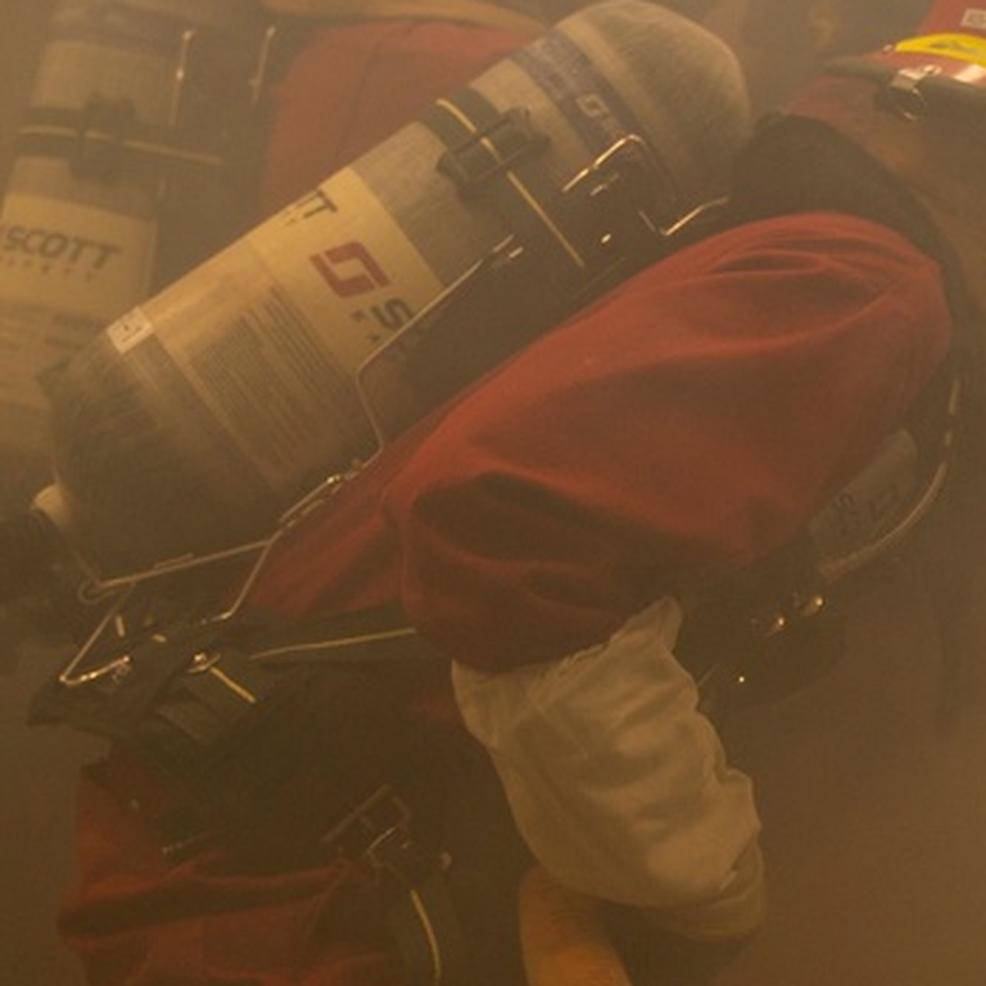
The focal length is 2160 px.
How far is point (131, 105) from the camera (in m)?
1.784
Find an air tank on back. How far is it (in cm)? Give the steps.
Position in the image: (379, 269)
Opposite edges: (57, 524), (724, 49)
Apparent size = √((724 − 57)² + (524 − 49)²) = 819 px
Physical size ≈ 57.2 cm
Depth = focal length × physical size / apparent size = 2160 × 57.2 / 819 = 150.9 cm
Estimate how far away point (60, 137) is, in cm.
176.5
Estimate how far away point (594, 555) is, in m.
1.239
